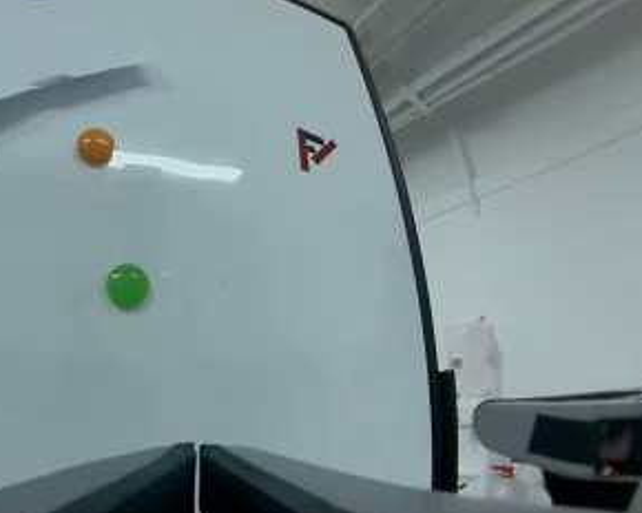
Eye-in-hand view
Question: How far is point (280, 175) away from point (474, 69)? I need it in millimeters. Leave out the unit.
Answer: 2400

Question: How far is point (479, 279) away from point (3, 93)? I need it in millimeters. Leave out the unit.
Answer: 2678

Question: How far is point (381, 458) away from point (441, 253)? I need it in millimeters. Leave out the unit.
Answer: 2549

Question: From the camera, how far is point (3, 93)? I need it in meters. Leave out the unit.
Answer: 0.16

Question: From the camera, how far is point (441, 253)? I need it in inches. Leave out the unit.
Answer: 107

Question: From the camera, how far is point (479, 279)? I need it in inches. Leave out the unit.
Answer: 97

